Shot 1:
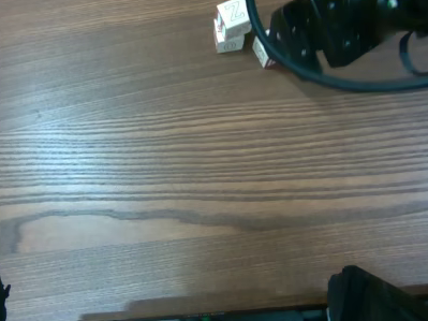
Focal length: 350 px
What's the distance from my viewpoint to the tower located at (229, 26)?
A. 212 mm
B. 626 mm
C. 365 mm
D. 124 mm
C
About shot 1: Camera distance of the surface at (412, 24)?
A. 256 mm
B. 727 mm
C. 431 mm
A
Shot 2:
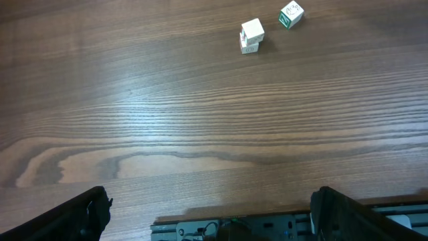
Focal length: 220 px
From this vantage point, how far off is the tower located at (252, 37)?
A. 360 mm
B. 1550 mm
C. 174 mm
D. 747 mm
A
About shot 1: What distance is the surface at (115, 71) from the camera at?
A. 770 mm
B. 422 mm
B
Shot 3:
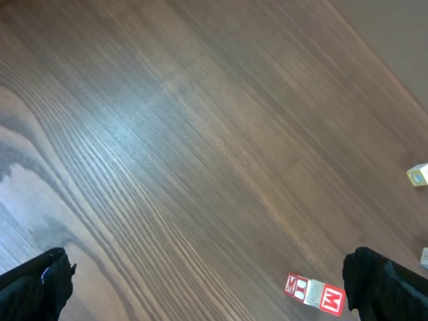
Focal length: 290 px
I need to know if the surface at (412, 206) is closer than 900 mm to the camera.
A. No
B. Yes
B
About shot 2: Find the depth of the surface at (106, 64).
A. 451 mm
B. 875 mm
A
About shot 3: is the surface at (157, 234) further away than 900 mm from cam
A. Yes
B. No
B
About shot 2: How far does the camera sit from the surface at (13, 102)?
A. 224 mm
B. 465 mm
B
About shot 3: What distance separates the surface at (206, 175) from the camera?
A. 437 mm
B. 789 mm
A
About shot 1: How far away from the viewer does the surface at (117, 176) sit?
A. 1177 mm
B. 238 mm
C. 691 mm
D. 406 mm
D
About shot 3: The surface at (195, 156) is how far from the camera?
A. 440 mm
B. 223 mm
A
